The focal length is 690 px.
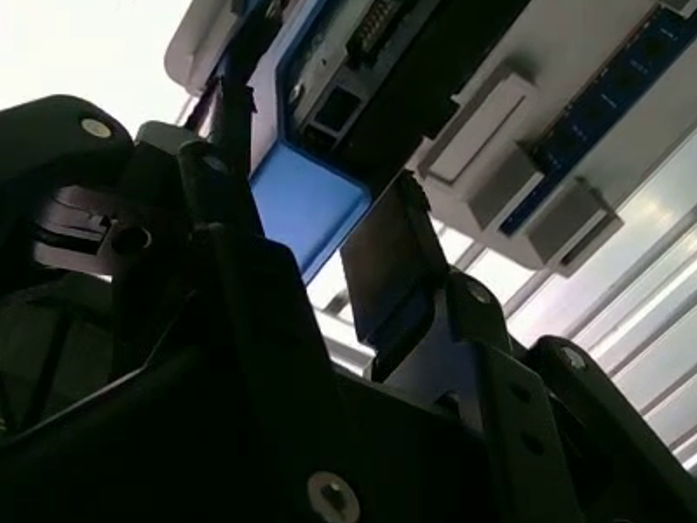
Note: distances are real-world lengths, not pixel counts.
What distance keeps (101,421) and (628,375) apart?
38.8cm

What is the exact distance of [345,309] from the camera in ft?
1.179

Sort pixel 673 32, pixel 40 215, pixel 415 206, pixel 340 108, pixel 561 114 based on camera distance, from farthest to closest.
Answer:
pixel 561 114
pixel 673 32
pixel 415 206
pixel 340 108
pixel 40 215

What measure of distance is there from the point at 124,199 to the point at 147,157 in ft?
0.038

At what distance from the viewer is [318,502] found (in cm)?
6.7

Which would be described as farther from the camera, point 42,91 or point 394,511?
point 42,91

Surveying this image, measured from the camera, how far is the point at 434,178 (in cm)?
29.7

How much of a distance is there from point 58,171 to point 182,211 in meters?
0.020

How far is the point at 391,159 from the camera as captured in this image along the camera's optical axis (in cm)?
13.1

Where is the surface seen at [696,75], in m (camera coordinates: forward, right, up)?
(0.296, 0.142, 0.077)

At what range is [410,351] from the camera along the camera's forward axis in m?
0.128

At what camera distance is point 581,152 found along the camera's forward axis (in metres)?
0.281

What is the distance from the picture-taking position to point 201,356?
0.276ft

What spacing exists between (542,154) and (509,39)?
51 mm

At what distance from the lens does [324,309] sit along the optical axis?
0.361m

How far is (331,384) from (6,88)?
0.250 meters

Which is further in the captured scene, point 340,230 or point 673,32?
point 673,32

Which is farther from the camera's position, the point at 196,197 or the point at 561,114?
the point at 561,114

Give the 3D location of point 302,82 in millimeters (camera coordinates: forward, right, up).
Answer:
(136, -9, 36)

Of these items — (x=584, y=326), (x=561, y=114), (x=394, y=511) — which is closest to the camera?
(x=394, y=511)

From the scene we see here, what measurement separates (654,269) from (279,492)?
340mm

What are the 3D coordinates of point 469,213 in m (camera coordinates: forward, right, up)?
(0.319, 0.054, 0.022)

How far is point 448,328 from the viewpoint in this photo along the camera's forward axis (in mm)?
117
